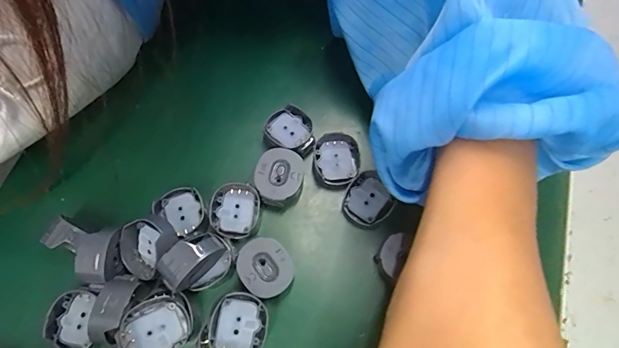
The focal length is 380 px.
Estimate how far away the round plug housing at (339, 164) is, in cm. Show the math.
Edge pixels: (336, 132), (336, 189)
Actual size ≈ 3.1 cm
Size in the image = 189 - 132 = 57 px
Distance = focal length * actual size / size in the image = 380 * 3.1 / 57 = 20.7 cm
